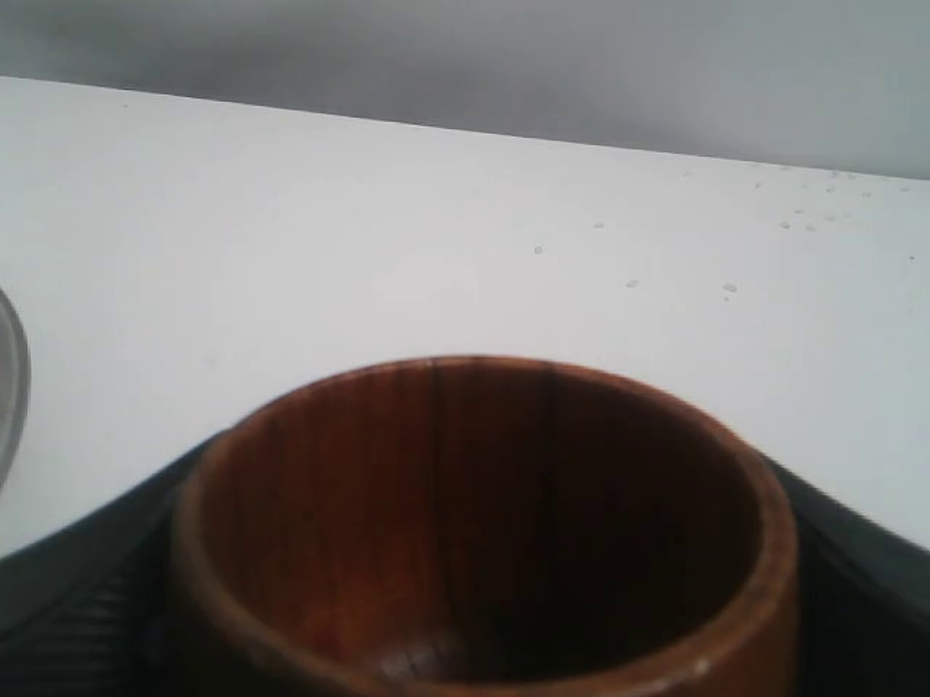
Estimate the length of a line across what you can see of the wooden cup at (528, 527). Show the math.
True size ≈ 6.9 cm
Edges: (175, 527), (792, 527)
Apparent size = 792 − 175 = 617 px
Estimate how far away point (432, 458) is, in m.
0.118
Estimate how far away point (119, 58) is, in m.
0.459
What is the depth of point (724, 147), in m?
0.410
